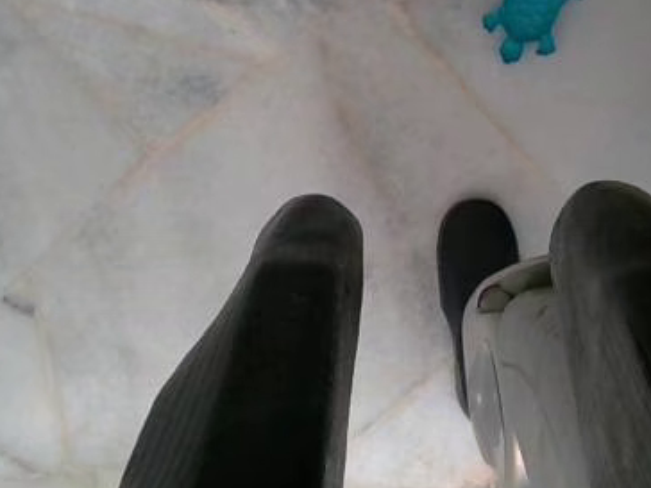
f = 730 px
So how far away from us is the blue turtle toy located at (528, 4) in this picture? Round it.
Approximately 59 centimetres
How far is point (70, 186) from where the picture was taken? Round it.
Approximately 68 centimetres
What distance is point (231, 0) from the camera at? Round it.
Approximately 63 centimetres
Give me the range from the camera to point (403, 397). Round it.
Approximately 65 centimetres
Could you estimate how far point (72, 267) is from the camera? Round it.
Approximately 68 centimetres
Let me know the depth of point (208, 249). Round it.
Approximately 66 centimetres
